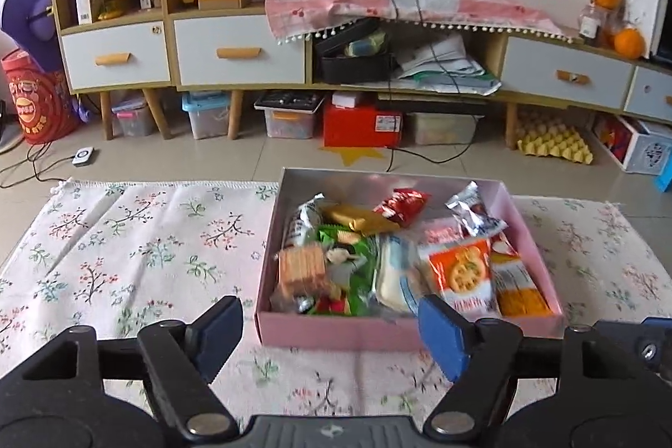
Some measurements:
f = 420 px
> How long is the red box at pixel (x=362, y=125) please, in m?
0.230 m.
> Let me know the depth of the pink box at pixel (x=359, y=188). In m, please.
0.462 m.
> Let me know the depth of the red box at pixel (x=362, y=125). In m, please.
1.188 m.
